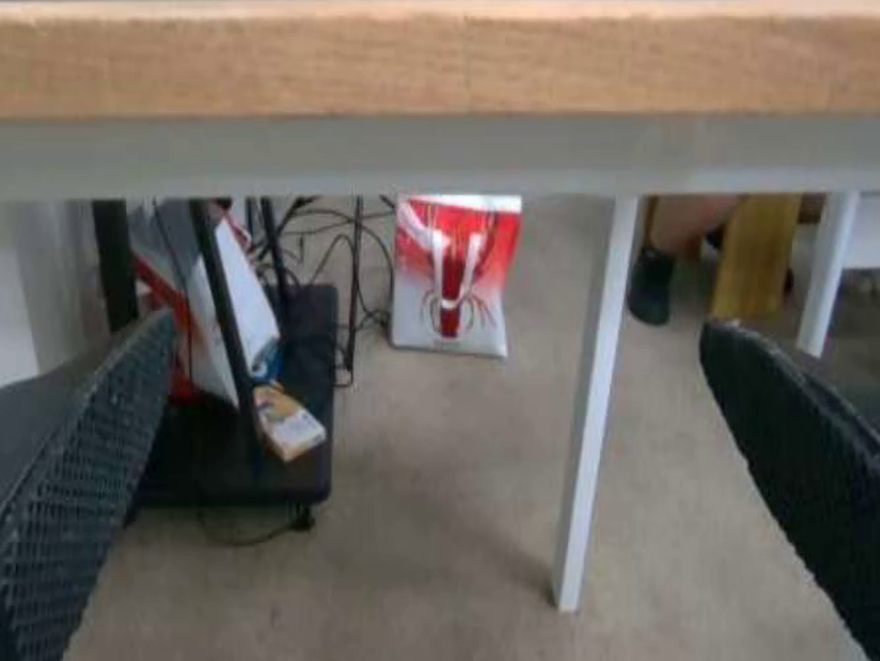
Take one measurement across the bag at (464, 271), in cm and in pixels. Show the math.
Physical span ≈ 26.2 cm
Edge pixels: (395, 265), (505, 276)
Span in pixels = √((505 − 395)² + (276 − 265)²) = 111 px
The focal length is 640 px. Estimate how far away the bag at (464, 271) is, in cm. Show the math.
Depth = focal length × physical span ÷ span in pixels = 640 × 26.2 ÷ 111 = 151.1 cm
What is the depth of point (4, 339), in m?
0.919
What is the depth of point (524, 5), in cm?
17.7
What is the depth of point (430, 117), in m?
0.173
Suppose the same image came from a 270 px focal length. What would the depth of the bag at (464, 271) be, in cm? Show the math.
Depth = focal length × physical span ÷ span in pixels = 270 × 26.2 ÷ 111 = 63.7 cm
